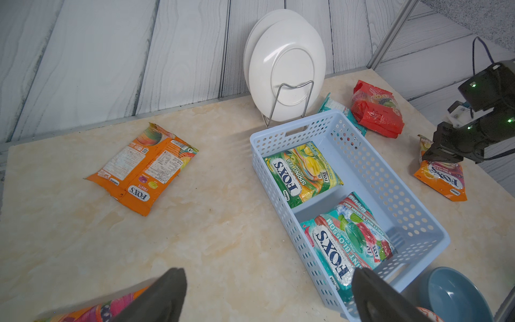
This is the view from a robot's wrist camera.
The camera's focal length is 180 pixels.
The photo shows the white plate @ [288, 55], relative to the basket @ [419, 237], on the left.
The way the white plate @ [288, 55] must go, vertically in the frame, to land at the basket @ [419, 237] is down.
